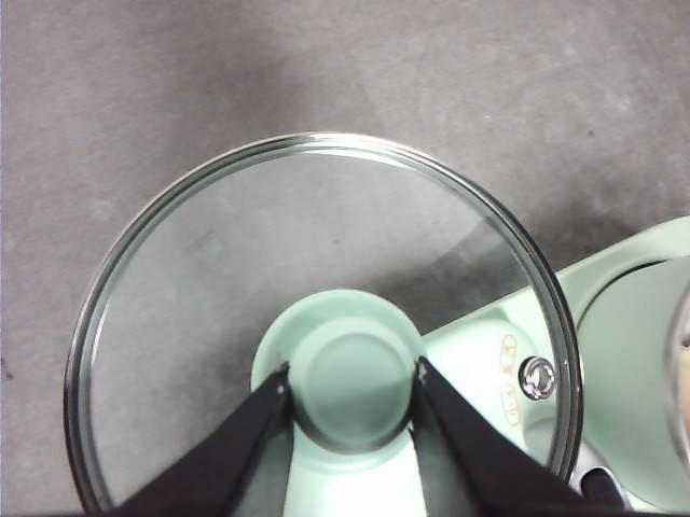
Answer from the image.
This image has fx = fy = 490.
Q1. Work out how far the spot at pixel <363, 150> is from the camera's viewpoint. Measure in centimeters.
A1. 16.0

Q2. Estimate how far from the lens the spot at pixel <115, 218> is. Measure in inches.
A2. 13.6

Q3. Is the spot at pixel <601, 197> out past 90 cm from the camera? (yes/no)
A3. no

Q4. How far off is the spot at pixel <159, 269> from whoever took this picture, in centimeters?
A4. 34.3

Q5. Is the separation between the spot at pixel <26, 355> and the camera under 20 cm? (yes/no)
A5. no

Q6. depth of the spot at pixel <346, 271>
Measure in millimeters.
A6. 356

